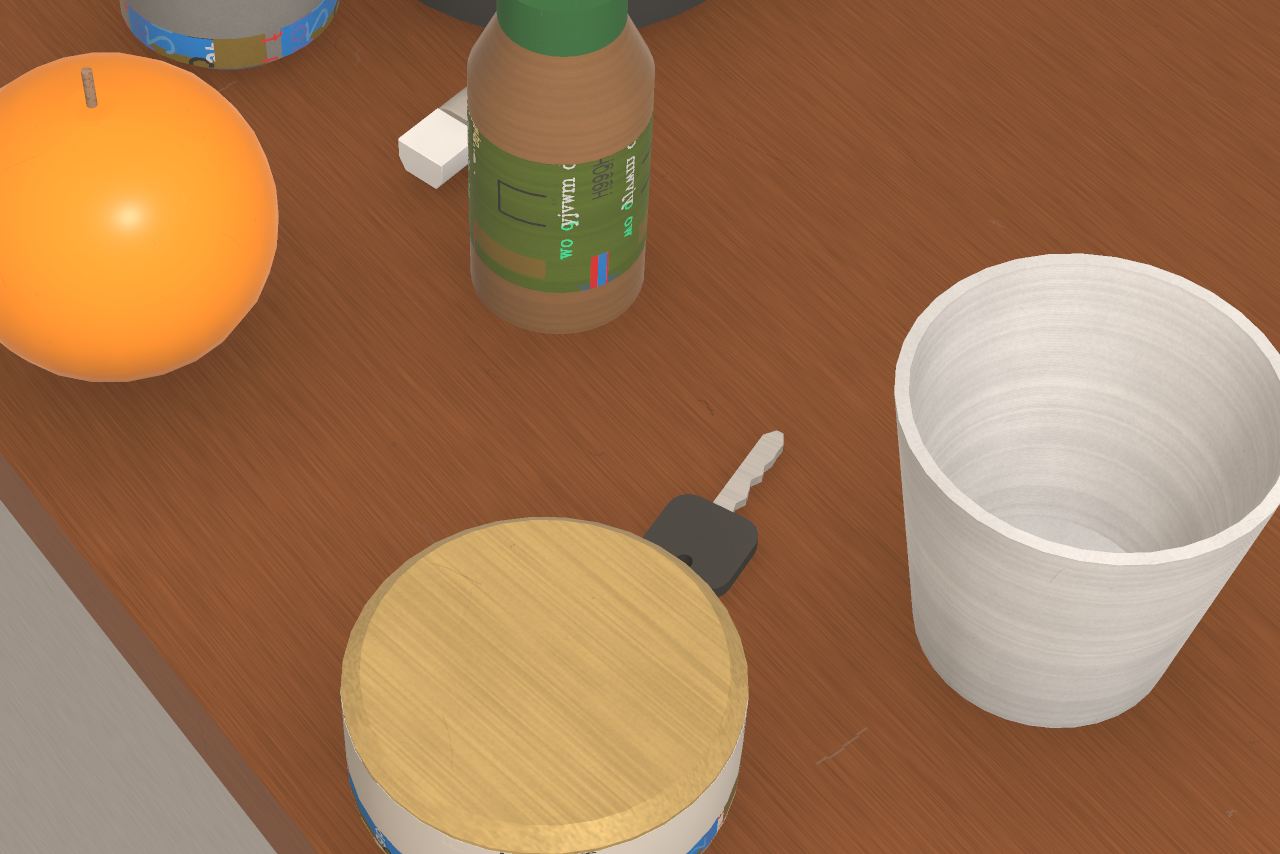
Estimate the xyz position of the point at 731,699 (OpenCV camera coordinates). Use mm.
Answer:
(19, 56, 540)

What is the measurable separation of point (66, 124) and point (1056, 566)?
0.795 feet

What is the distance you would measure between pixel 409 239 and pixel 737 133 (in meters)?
0.10

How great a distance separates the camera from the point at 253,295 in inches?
24.28

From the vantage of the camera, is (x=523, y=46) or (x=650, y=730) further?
(x=523, y=46)

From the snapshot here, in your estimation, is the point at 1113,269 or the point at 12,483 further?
the point at 12,483

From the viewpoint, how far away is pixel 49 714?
1381 millimetres

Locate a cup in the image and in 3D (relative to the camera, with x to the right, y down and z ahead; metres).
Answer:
(1080, 459), at (0.101, 0.007, 0.600)

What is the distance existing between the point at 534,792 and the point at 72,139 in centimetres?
18.5

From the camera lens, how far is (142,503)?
0.61 metres

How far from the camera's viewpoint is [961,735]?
0.58 metres

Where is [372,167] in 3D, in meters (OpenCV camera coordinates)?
(-0.070, -0.068, 0.685)

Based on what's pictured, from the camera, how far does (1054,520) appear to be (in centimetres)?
61.2

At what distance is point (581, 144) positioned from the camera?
60.1 cm

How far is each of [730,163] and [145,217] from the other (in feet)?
0.57

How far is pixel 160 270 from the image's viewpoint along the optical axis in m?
0.59

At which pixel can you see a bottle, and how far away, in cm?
[559, 162], 60.5 cm

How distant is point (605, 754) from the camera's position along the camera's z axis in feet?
1.74

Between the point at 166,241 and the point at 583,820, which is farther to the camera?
the point at 166,241
